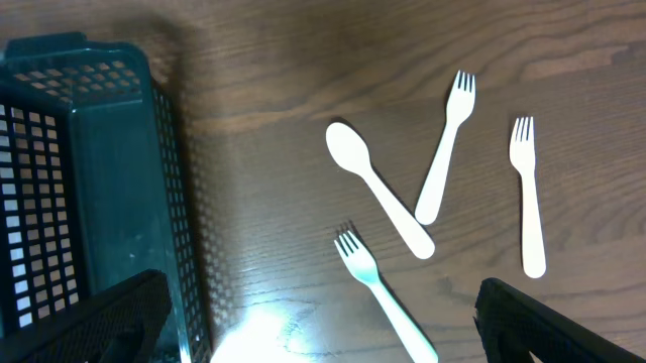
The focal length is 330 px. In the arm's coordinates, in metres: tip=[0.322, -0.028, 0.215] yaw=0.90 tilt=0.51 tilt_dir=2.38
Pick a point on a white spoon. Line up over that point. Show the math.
White spoon: pixel (346, 145)
Spot straight below the gripper: (309, 233)
Error right in the image: about 0.035 m
Error up in the image: about 0.085 m
Image right, in the arm's axes = (cos(yaw), sin(yaw)) = (cos(0.90), sin(0.90)) = (0.622, 0.783)
Image up, in the arm's axes = (-sin(yaw), cos(yaw)) = (-0.783, 0.622)
Move = error right * image right + error up * image up = 0.035 * (0.622, 0.783) + 0.085 * (-0.783, 0.622) = (-0.045, 0.080) m
Target = tip + move = (0.322, -0.028) + (-0.045, 0.080) = (0.277, 0.052) m
Length of the move = sqrt((-0.045)^2 + 0.080^2) = 0.092 m
Already lined up (within 0.02 m)? 0.092 >= 0.02, so no
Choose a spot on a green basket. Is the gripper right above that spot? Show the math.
Green basket: pixel (95, 227)
Spot straight below the gripper: (309, 233)
Error right in the image: about -0.204 m
Error up in the image: about 0.006 m
Image right, in the arm's axes = (cos(yaw), sin(yaw)) = (cos(0.90), sin(0.90)) = (0.622, 0.783)
Image up, in the arm's axes = (-sin(yaw), cos(yaw)) = (-0.783, 0.622)
Move = error right * image right + error up * image up = -0.204 * (0.622, 0.783) + 0.006 * (-0.783, 0.622) = (-0.132, -0.156) m
Target = tip + move = (0.322, -0.028) + (-0.132, -0.156) = (0.190, -0.184) m
Length of the move = sqrt((-0.132)^2 + (-0.156)^2) = 0.204 m
Lined up (within 0.02 m)? 0.204 >= 0.02, so no
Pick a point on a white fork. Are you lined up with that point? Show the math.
White fork: pixel (460, 102)
Spot straight below the gripper: (309, 233)
Error right in the image: about 0.150 m
Error up in the image: about 0.130 m
Image right, in the arm's axes = (cos(yaw), sin(yaw)) = (cos(0.90), sin(0.90)) = (0.622, 0.783)
Image up, in the arm's axes = (-sin(yaw), cos(yaw)) = (-0.783, 0.622)
Move = error right * image right + error up * image up = 0.150 * (0.622, 0.783) + 0.130 * (-0.783, 0.622) = (-0.008, 0.198) m
Target = tip + move = (0.322, -0.028) + (-0.008, 0.198) = (0.314, 0.170) m
Length of the move = sqrt((-0.008)^2 + 0.198^2) = 0.198 m
Lined up (within 0.02 m)? 0.198 >= 0.02, so no
